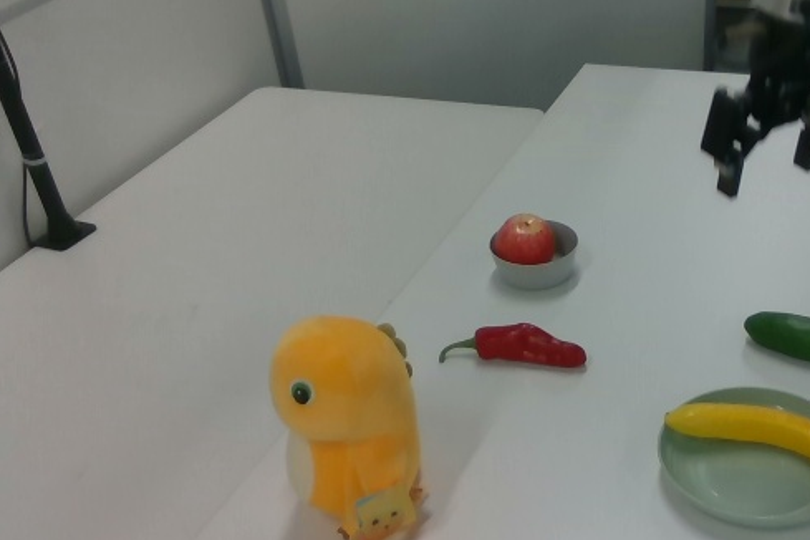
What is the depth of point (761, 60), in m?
0.831
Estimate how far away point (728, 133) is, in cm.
84.8
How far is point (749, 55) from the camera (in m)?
0.847
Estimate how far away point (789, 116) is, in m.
0.879
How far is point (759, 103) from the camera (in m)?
0.849
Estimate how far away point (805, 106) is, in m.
0.875
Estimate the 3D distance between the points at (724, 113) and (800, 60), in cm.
7.3
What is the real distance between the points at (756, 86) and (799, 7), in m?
0.082
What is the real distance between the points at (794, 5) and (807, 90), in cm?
10.2
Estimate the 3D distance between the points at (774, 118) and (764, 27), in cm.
7.9
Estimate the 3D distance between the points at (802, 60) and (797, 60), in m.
0.004
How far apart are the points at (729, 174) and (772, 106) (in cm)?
6.8
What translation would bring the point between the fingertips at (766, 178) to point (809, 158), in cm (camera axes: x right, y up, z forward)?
4.1, 1.9, 0.4
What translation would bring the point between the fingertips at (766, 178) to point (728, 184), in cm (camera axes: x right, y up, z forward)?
-4.2, -1.1, -3.5
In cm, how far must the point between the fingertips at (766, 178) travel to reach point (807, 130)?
5.7
